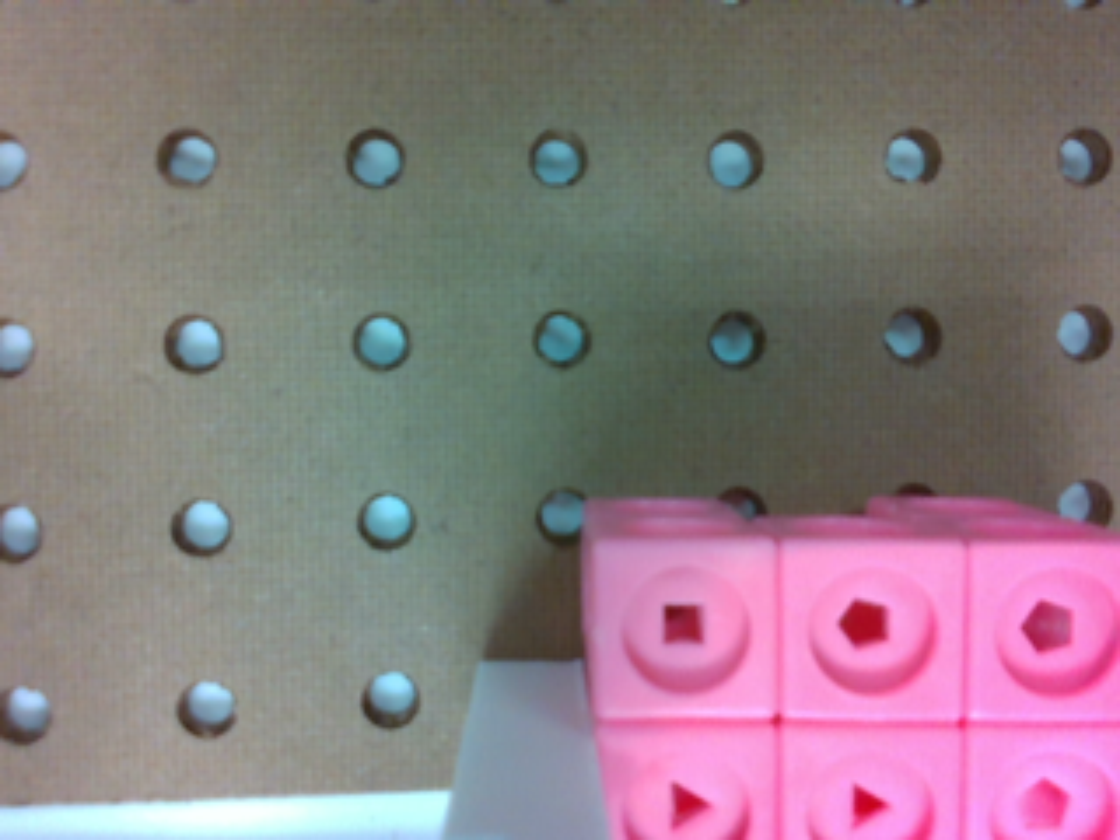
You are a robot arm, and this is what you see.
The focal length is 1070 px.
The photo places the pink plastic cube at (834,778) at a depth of 11.6 cm.
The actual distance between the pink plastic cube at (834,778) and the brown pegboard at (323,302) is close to 8.9 cm.
